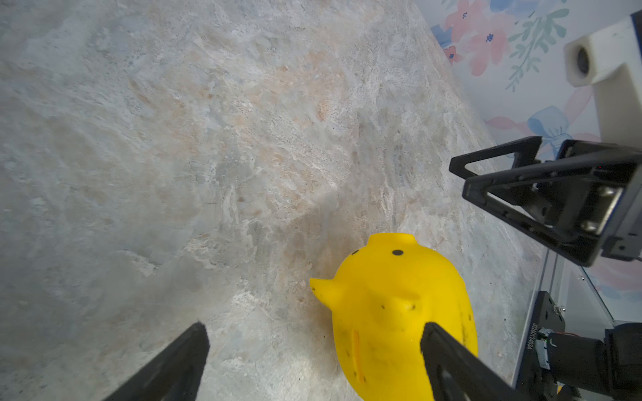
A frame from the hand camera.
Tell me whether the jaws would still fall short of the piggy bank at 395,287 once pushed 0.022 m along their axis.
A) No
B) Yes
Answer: B
